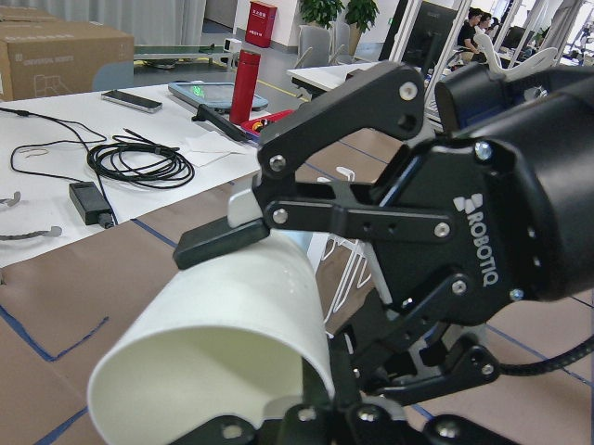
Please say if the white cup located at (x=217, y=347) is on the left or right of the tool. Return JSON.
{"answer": "left"}

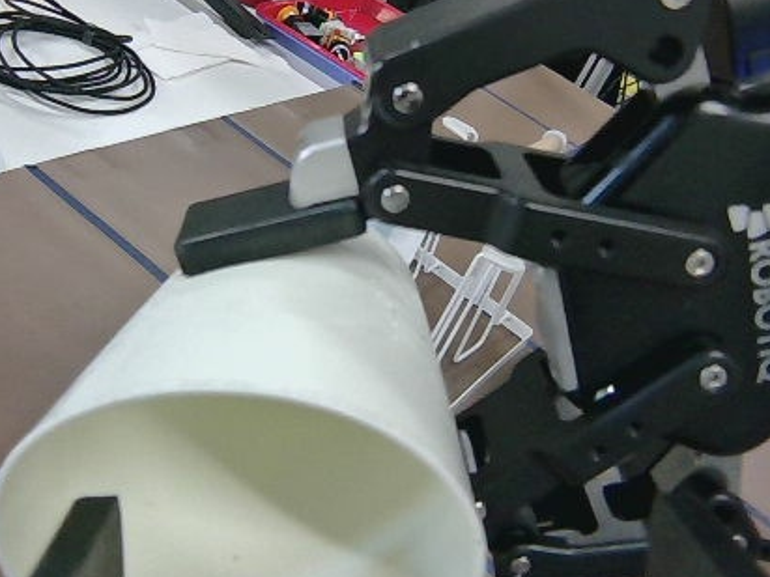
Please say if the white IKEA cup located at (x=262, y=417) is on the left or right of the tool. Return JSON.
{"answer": "left"}

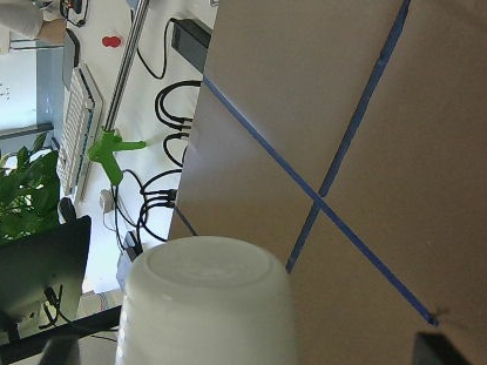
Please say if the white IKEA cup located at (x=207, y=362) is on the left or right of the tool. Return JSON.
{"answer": "left"}

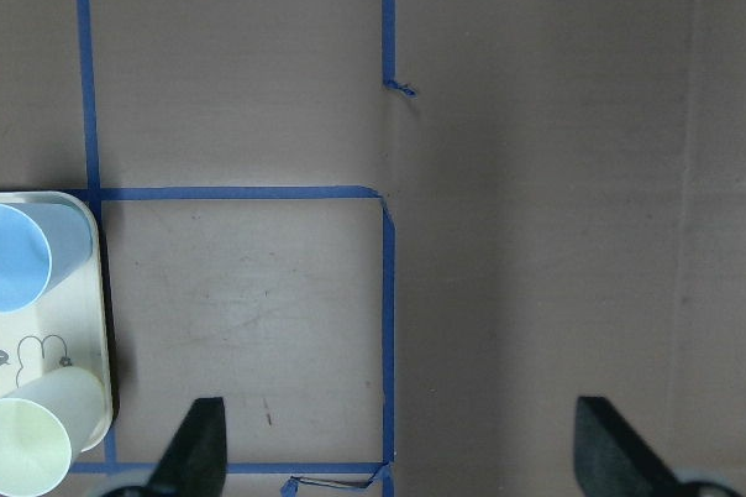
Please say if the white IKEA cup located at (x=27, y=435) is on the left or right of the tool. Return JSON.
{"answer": "left"}

